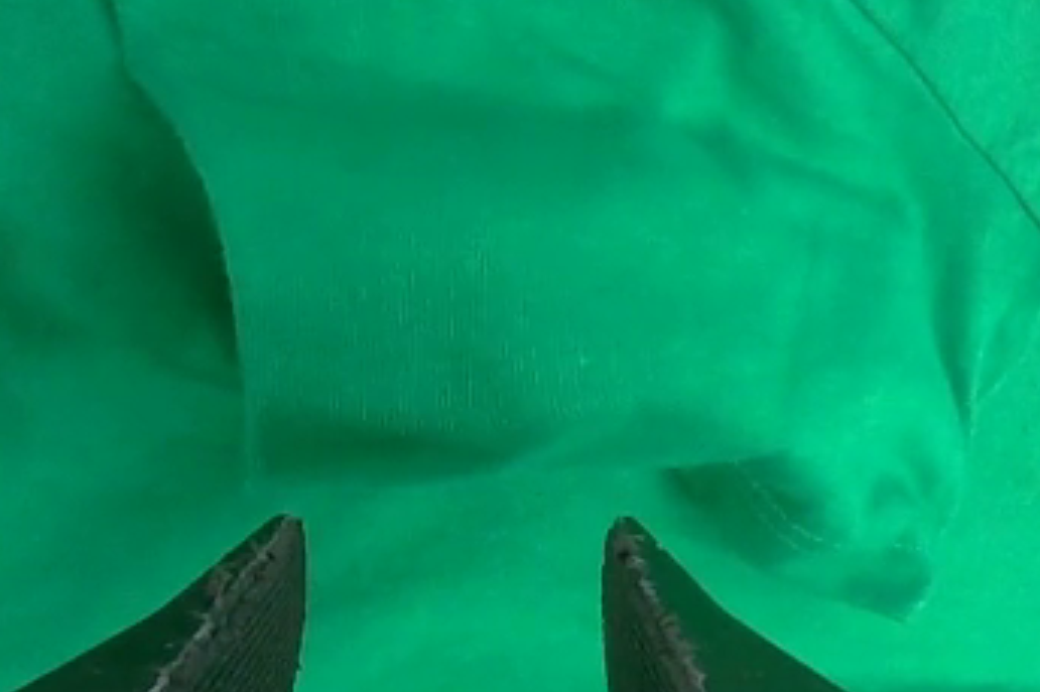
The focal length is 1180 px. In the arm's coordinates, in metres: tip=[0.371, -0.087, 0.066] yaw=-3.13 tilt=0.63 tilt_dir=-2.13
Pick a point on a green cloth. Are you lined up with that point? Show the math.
Green cloth: at (845, 131)
Going straight down, the gripper lands at: (335, 458)
Offset right in the image ≈ 0.090 m
Offset up in the image ≈ 0.051 m
Image right, in the arm's axes = (cos(yaw), sin(yaw)) = (cos(-3.13), sin(-3.13)) = (-1.000, -0.012)
Image up, in the arm's axes = (-sin(yaw), cos(yaw)) = (0.012, -1.000)
Move = offset right * image right + offset up * image up = 0.090 * (-1.000, -0.012) + 0.051 * (0.012, -1.000) = (-0.089, -0.052) m
Goal = tip + move = (0.371, -0.087) + (-0.089, -0.052) = (0.282, -0.139) m
Distance to move = sqrt((-0.089)^2 + (-0.052)^2) = 0.103 m
Lined up (within 0.02 m)? 0.103 >= 0.02, so no
